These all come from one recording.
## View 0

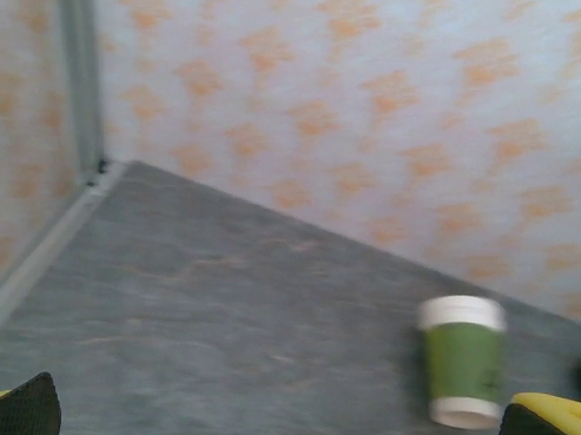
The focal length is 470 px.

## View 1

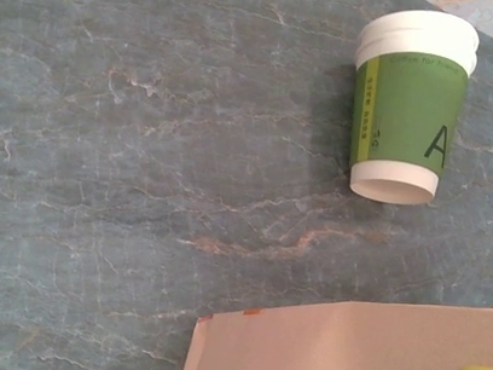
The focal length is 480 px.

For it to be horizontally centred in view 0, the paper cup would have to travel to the left.
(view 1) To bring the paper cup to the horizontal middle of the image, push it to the left.
